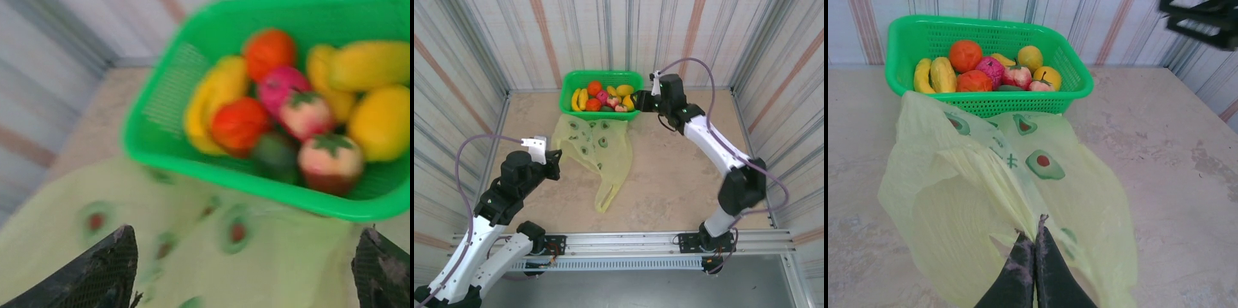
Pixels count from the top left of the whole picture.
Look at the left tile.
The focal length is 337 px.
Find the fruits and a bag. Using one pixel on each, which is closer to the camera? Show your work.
Fruits: pixel (305, 104), depth ≈ 35.0 cm
Bag: pixel (255, 271), depth ≈ 30.3 cm
Depths: 30.3 < 35.0
Answer: bag
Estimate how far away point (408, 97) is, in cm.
33.3
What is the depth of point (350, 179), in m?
0.318
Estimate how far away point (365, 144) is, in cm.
32.9
